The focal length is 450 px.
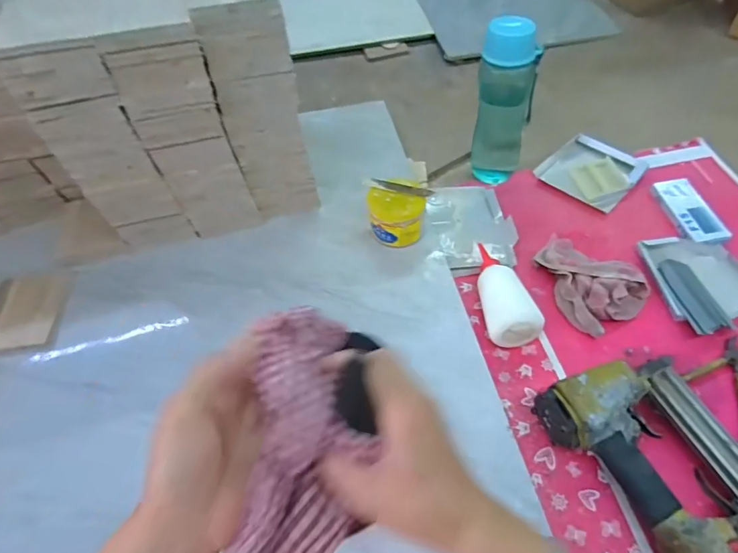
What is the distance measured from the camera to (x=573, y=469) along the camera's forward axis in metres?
0.445

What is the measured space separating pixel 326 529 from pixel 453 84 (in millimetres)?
830

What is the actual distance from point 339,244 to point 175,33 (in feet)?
0.993

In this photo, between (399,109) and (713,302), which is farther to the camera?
(399,109)

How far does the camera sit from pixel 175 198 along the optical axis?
0.614m

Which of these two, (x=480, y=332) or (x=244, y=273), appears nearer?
(x=480, y=332)

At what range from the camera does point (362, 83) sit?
36.90 inches

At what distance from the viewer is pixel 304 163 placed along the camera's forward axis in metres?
0.618

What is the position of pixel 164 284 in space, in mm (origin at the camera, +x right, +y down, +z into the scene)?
(-275, 11, 637)

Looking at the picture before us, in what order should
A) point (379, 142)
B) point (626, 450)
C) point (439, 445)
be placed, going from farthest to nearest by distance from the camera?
point (379, 142)
point (626, 450)
point (439, 445)

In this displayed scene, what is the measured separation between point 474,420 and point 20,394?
510mm

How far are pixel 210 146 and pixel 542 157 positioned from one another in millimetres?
514

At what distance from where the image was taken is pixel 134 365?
0.580m

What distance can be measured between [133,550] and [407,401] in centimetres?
17.3

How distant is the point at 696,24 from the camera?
0.965 m

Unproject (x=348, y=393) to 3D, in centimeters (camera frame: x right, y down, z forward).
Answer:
(-1.2, 7.6, 29.2)

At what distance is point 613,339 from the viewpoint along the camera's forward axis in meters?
0.531

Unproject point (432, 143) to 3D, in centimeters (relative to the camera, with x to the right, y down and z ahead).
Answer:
(11.3, -23.2, 77.4)

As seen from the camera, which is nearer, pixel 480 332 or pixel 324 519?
pixel 324 519

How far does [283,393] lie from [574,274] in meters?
0.435

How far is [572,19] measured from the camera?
3.232 ft

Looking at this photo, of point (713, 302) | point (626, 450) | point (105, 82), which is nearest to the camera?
point (626, 450)

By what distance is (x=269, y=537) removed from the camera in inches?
11.32
